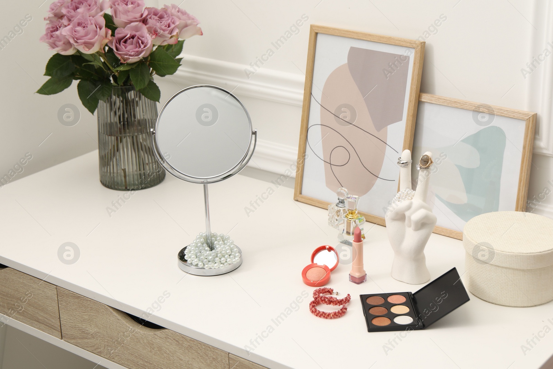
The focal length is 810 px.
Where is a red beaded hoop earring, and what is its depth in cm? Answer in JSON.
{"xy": [328, 302], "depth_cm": 121.7}
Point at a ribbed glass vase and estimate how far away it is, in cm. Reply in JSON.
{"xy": [128, 141], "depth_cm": 157.7}
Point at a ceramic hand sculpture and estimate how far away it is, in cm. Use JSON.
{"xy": [410, 223], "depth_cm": 123.8}
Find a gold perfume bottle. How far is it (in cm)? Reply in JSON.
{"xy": [350, 221], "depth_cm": 138.7}
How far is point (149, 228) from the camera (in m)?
1.451
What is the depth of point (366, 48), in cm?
142.0
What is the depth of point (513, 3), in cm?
128.1
